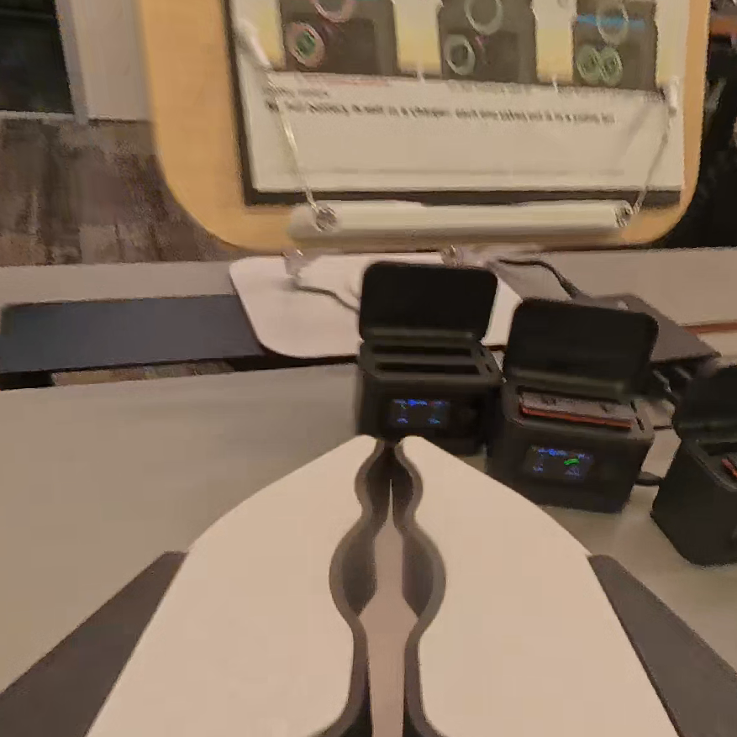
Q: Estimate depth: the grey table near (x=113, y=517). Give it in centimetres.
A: 31.5 cm, roughly.
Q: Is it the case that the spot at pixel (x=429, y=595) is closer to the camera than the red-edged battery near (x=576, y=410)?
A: Yes.
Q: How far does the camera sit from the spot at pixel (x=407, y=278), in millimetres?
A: Approximately 381 mm.
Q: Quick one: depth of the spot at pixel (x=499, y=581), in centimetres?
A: Roughly 8.6 cm.
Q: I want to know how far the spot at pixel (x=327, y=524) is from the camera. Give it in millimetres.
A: It's roughly 98 mm from the lens.
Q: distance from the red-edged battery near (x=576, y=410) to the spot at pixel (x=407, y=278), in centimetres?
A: Straight line: 11.6 cm.
